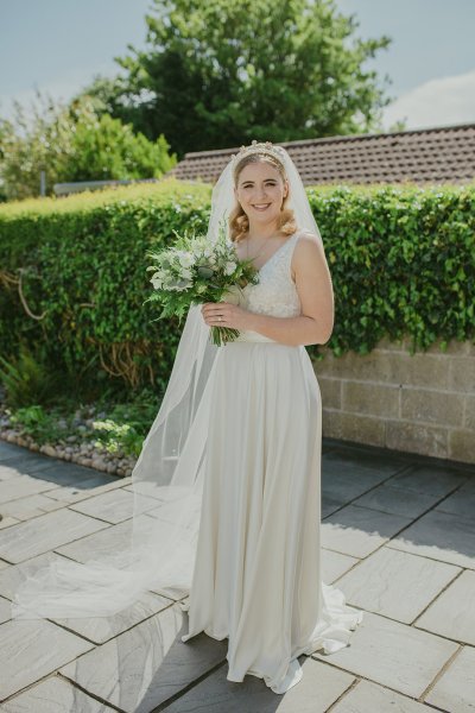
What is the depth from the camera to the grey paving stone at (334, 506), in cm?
463.7
